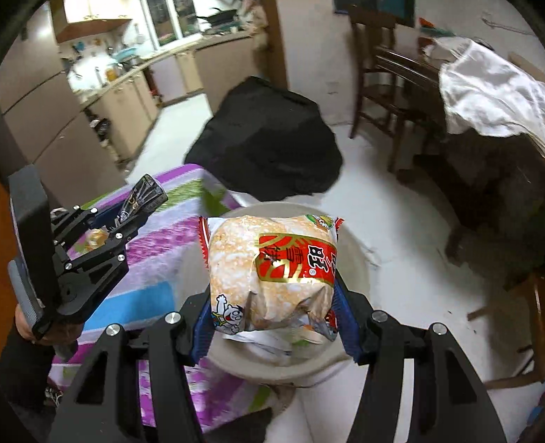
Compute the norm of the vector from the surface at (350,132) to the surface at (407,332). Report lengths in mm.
They're about 1530 millimeters apart.

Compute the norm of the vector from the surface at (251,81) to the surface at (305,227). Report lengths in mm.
They're about 1486 millimeters apart.

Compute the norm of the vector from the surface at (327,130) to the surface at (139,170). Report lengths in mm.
They're about 1566 millimeters apart.

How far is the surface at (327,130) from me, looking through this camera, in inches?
45.0 inches, roughly.

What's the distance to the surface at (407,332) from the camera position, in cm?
I'd say 6.3 centimeters.

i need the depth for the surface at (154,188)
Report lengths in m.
0.210 meters or so.

